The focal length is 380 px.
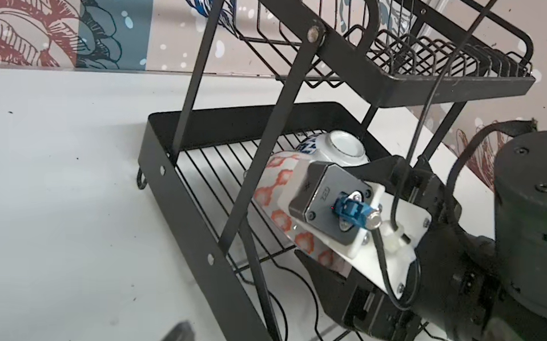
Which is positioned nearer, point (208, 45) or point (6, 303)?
point (208, 45)

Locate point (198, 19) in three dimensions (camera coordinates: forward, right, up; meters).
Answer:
(0.596, -0.111, 0.221)

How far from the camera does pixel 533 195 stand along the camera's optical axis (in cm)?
14.8

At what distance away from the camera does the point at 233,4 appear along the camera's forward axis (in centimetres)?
59.6

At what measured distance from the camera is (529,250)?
15.9 centimetres

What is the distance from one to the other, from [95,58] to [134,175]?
222 millimetres

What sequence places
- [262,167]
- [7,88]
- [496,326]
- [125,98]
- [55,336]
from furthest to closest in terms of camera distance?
[125,98]
[7,88]
[55,336]
[262,167]
[496,326]

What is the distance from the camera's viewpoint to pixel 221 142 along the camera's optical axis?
1.557 feet

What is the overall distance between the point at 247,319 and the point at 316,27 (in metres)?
0.192

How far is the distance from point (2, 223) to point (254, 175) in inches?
8.57

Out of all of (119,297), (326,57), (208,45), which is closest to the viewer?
(326,57)

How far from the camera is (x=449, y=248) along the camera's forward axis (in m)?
0.226

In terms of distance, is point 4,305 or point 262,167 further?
point 4,305

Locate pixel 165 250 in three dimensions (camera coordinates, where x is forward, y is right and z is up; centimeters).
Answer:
(37.8, -9.2, -6.4)

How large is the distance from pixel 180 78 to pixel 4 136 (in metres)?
0.234

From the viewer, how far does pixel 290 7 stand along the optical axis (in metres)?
0.221

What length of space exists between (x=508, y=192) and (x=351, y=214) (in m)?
0.072

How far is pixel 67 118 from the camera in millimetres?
454

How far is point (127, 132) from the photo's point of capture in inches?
18.46

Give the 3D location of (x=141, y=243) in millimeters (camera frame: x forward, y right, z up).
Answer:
(378, -113, -57)

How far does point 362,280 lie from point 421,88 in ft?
0.385

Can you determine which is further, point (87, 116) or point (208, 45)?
point (87, 116)

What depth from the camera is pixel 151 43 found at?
0.586 meters
